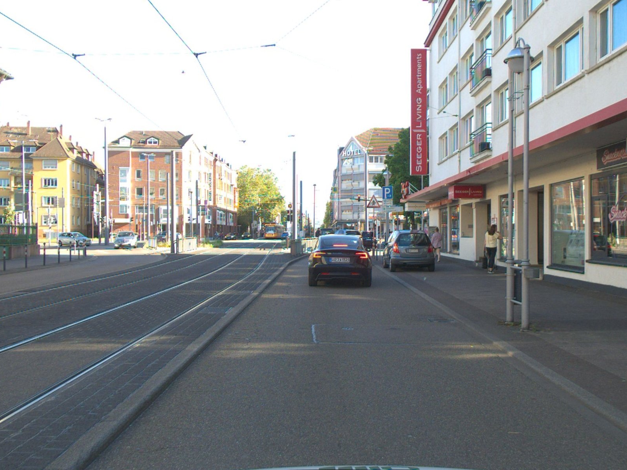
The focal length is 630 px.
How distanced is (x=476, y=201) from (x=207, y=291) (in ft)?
51.5

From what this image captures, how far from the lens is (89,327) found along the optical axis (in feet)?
32.2

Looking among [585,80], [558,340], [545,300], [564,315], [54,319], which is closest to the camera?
[558,340]

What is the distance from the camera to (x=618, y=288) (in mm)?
14399

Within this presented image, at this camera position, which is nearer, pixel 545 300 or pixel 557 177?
pixel 545 300

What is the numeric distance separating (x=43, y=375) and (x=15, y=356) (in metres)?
1.33

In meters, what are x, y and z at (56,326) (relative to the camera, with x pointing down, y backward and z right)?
(1.34, -9.86, -3.95)

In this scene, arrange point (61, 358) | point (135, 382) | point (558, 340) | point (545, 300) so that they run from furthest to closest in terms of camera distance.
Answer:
point (545, 300) > point (558, 340) > point (61, 358) > point (135, 382)

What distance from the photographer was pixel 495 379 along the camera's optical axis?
22.3 ft

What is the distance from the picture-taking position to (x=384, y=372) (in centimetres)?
703

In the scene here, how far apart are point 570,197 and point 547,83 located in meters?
3.37

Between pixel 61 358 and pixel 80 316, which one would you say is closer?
pixel 61 358

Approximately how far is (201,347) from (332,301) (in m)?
6.48

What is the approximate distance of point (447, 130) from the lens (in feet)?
112

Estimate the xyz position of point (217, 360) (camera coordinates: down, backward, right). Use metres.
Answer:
(1.42, -7.57, -1.13)

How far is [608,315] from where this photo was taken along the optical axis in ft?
36.7

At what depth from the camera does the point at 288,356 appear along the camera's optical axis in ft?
25.8

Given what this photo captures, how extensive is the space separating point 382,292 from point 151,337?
8669 millimetres

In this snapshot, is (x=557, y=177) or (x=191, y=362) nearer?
(x=191, y=362)

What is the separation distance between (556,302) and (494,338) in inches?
193

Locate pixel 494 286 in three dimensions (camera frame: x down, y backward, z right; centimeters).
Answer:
(137, -1732, 501)

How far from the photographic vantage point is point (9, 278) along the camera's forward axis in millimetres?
22415

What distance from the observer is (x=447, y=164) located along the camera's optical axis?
34.4m
